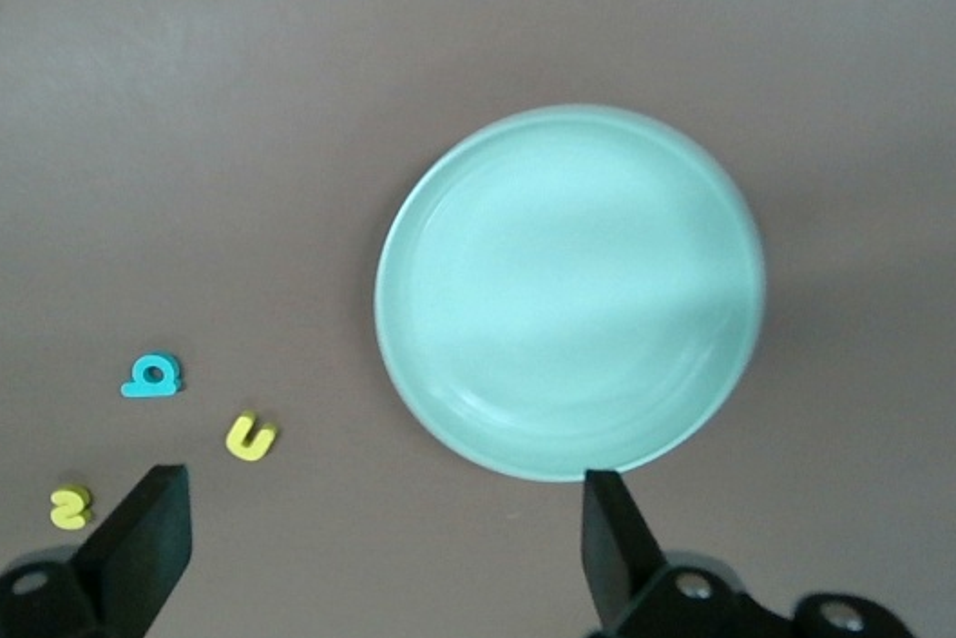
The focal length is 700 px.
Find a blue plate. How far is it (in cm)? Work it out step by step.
Location: (569, 292)
Endpoints: (375, 292), (763, 292)
Span in the image = 763 - 375 = 388 px
Physical span: about 19.9 cm
Distance from the camera = focal length * physical span / span in the image = 700 * 19.9 / 388 = 35.9 cm
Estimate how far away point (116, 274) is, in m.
0.392
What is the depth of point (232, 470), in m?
0.412
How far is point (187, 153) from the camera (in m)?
0.379
